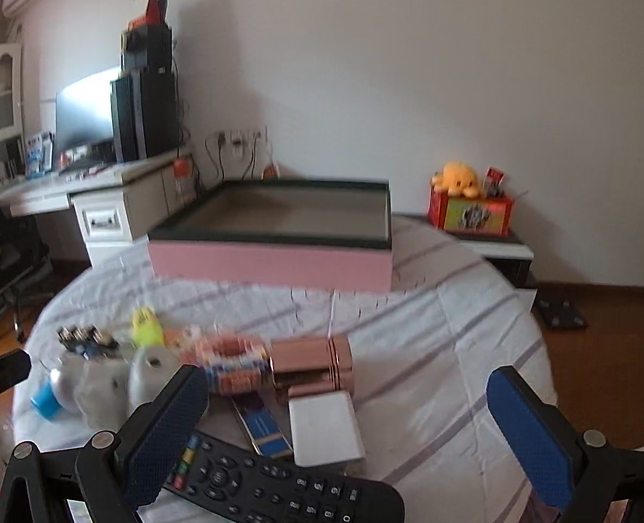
(1) Camera-to-point at 143,167 range? Give it in m. Roughly is fine. Just the number.
Solution: 1.08
(2) Which lies at the greater depth: the point at 493,119 or the point at 414,363?
Solution: point at 493,119
(3) What's the range from the camera to the point at 591,122? Give it in m. Roughly is fine. Just the number.
Solution: 1.11
